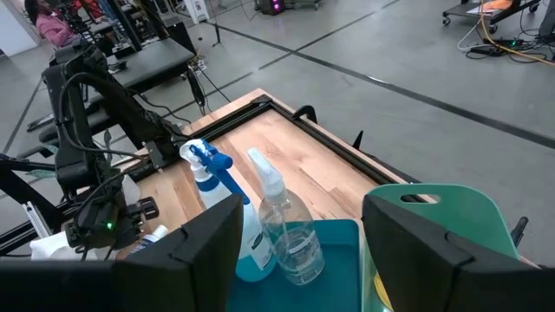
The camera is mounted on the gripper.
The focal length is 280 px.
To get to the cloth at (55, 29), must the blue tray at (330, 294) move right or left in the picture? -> left
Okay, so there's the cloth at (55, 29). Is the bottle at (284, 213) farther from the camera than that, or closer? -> closer
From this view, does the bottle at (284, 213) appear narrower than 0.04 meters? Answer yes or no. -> No.
